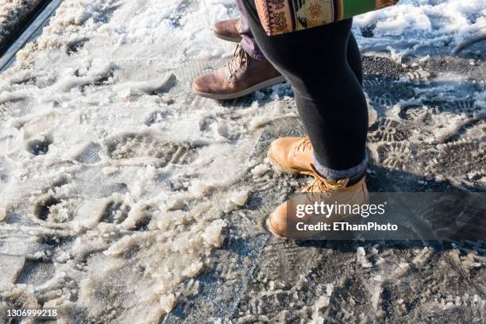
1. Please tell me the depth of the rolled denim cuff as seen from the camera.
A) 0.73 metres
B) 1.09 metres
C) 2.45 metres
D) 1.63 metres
D
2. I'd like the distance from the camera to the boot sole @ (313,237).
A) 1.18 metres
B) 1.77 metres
B
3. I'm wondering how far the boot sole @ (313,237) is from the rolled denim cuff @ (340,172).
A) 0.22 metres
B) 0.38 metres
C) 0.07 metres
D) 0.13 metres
A
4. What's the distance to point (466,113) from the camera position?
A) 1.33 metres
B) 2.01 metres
B
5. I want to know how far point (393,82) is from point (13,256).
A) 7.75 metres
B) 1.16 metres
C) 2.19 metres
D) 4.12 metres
B
